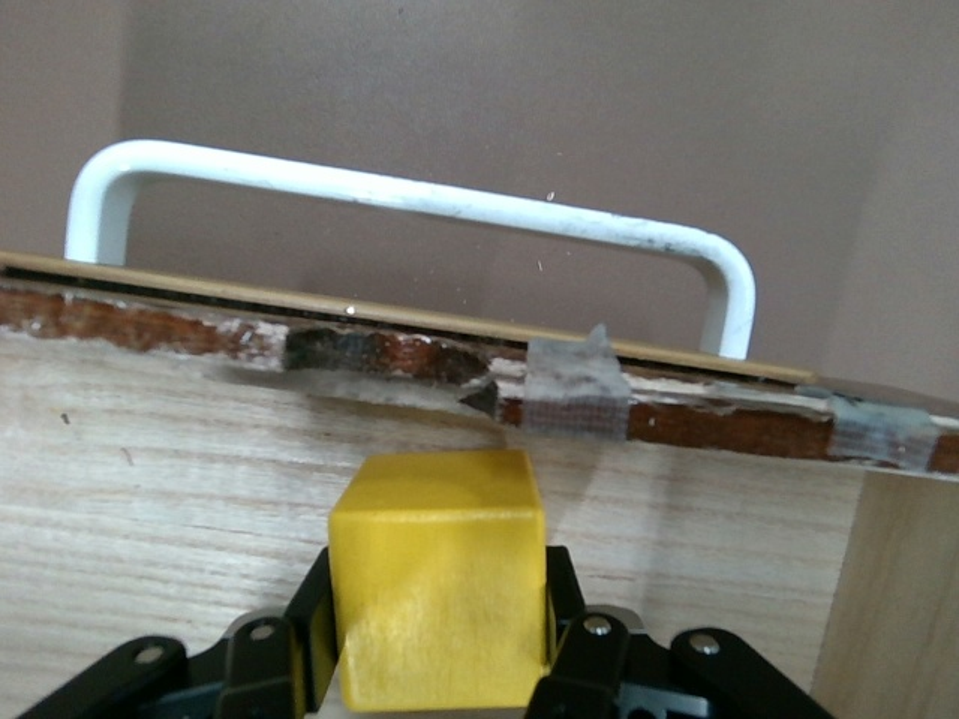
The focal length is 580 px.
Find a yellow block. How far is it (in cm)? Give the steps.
Pixel: (438, 575)
Opposite edges: (332, 582), (546, 577)
Size in the image = √((546 − 332)² + (582 − 577)²) = 214 px
Physical size ≈ 4.9 cm
Depth = focal length × physical size / size in the image = 580 × 4.9 / 214 = 13.3 cm
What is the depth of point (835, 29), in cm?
26.4
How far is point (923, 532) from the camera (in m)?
0.164
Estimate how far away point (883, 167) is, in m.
0.279
